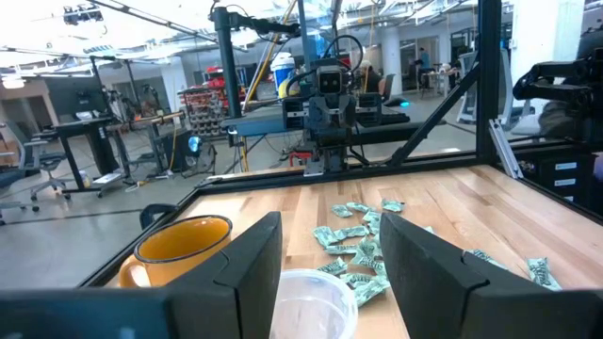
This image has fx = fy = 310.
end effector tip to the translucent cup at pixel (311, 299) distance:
0.184 m
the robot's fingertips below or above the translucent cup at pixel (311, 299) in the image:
above
